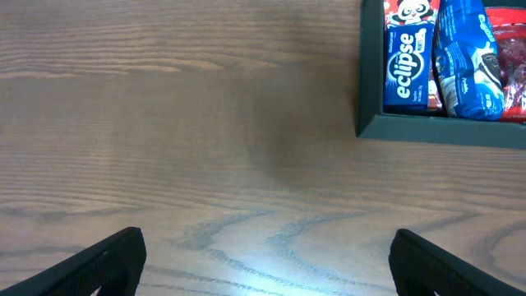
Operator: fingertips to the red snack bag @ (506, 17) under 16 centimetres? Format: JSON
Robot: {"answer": false}
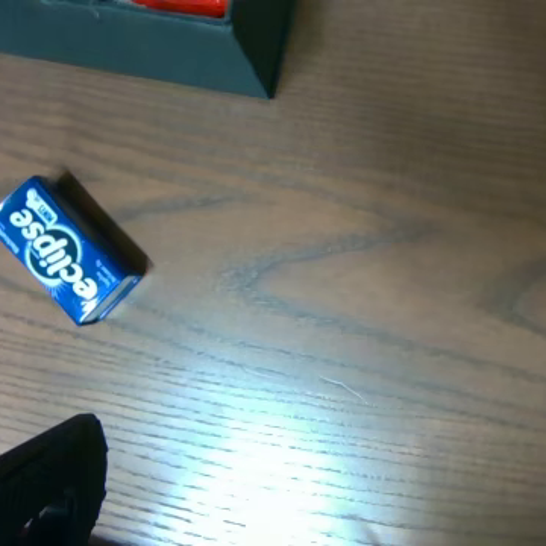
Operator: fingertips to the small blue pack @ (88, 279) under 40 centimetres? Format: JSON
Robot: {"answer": true}
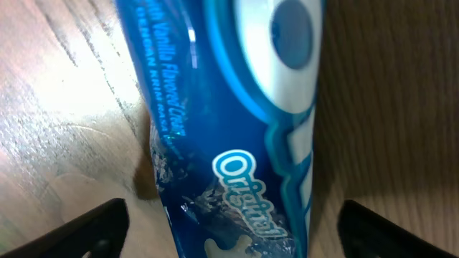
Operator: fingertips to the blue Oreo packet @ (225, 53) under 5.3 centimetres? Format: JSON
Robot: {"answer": false}
